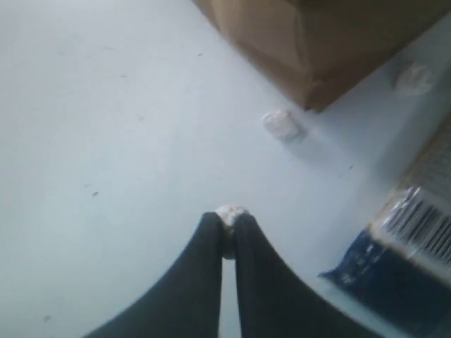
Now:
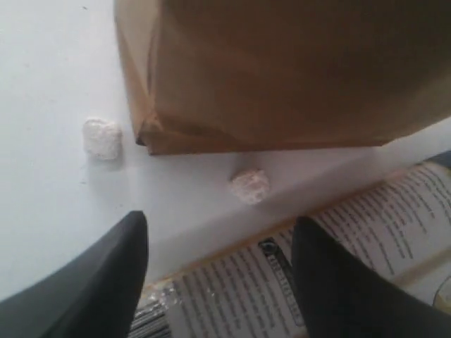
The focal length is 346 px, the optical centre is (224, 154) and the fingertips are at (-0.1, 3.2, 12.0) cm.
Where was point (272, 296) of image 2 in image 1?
out of view
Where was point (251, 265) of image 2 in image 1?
out of view
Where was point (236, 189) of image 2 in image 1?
[404, 90]
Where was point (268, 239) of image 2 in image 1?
out of view
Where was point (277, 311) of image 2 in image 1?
out of view
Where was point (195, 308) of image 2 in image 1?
[443, 185]
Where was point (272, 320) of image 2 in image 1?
out of view
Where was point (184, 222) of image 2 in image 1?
[383, 138]
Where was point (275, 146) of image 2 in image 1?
[414, 35]
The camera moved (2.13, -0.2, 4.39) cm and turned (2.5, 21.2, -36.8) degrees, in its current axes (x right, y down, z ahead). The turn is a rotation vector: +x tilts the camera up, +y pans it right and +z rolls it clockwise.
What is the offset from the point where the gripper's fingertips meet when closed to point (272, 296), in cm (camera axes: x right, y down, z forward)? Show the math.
In image 1: out of view, so can't triangulate
Estimated depth ≈ 14.8 cm
Right of the camera = (x − centre x) × depth / focal length = (272 − 224) × 14.8 / 346 = 2.1 cm
Down from the camera = (y − centre y) × depth / focal length = (296 − 154) × 14.8 / 346 = 6.1 cm
Offset = (right, down, depth) − fingertips = (2.1, 6.1, 14.8) − (-0.1, 3.2, 12.0) = (2.2, 2.9, 2.8) cm
Between the fingers? no
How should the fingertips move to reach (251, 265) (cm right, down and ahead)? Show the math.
In image 1: out of view, so can't triangulate
Estimated depth ≈ 15.8 cm
Right of the camera = (x − centre x) × depth / focal length = (251 − 224) × 15.8 / 346 = 1.2 cm
Down from the camera = (y − centre y) × depth / focal length = (265 − 154) × 15.8 / 346 = 5.1 cm
Offset = (right, down, depth) − fingertips = (1.2, 5.1, 15.8) − (-0.1, 3.2, 12.0) = (1.3, 1.9, 3.8) cm
Between the fingers? no
